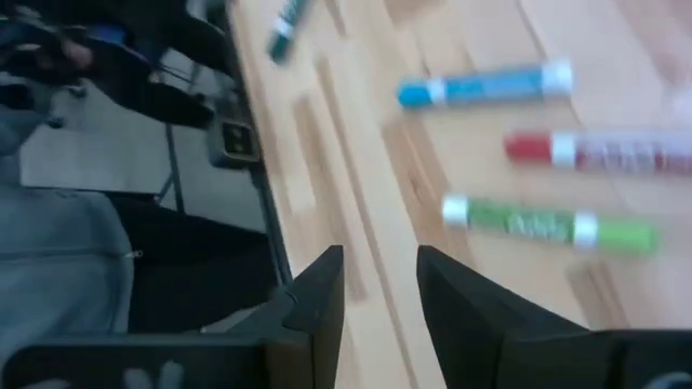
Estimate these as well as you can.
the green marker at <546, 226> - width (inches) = 0.8
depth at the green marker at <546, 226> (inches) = 8.6
